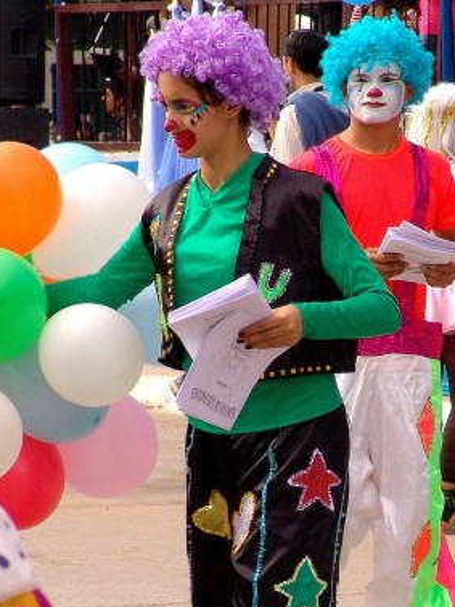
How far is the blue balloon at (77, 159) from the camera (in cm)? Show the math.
Endpoints: (41, 152), (107, 160)
True span ≈ 17.3 cm
Span in pixels = √((107 − 41)² + (160 − 152)²) = 66 px
Focal length ≈ 4350 px
Distance from the camera = focal length × true span / span in pixels = 4350 × 17.3 / 66 = 1140.2 cm
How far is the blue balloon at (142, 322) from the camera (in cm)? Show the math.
Endpoints: (127, 302), (157, 363)
True span ≈ 16.9 cm
Span in pixels = √((157 − 127)² + (363 − 302)²) = 68 px
Distance from the camera = focal length × true span / span in pixels = 4350 × 16.9 / 68 = 1081.1 cm
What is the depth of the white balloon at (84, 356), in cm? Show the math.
Endpoints: (38, 355), (143, 355)
True span ≈ 23.9 cm
Span in pixels = 143 − 38 = 105 px
Distance from the camera = focal length × true span / span in pixels = 4350 × 23.9 / 105 = 990.1 cm
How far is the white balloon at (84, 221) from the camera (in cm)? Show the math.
Endpoints: (112, 164), (54, 280)
True span ≈ 31.8 cm
Span in pixels = √((112 − 54)² + (280 − 164)²) = 130 px
Distance from the camera = focal length × true span / span in pixels = 4350 × 31.8 / 130 = 1064.1 cm
